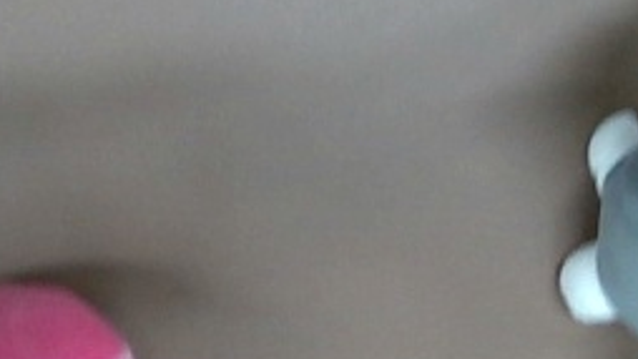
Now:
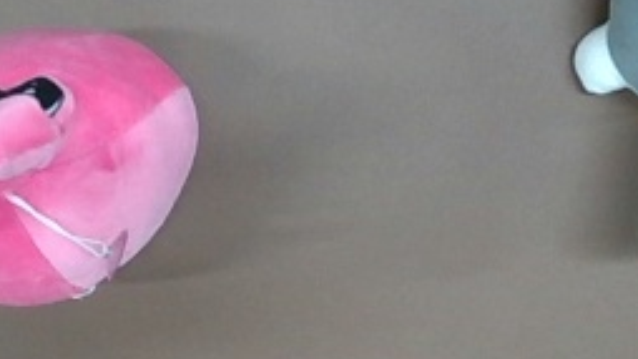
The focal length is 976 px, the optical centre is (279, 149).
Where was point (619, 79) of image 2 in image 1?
[611, 309]
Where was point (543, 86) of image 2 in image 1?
[525, 303]
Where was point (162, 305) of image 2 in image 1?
out of view
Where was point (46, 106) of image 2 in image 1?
out of view
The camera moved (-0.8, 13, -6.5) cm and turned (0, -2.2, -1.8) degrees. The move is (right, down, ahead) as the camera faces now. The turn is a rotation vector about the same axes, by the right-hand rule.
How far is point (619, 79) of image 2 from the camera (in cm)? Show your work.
Match in image 1: (611, 309)
Lens distortion: small
Without the rotation = (611, 309) rotated by (0, 2.2, 1.8) degrees = (648, 322)
Shift in y = 322 − 79 = 243 px
Pixels from centre = 322 − 149 = 173 px
Depth = (focal length × move down − pixels from centre × move ahead) ÷ shift = (976 × 13 − 173 × (-6.5)) ÷ 243 = (12688 − (-1124.5)) ÷ 243 = 13812.5 ÷ 243 = 56.8 cm
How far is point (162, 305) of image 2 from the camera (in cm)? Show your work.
Match in image 1: out of view, so can't triangulate
Depth ≈ 61.9 cm
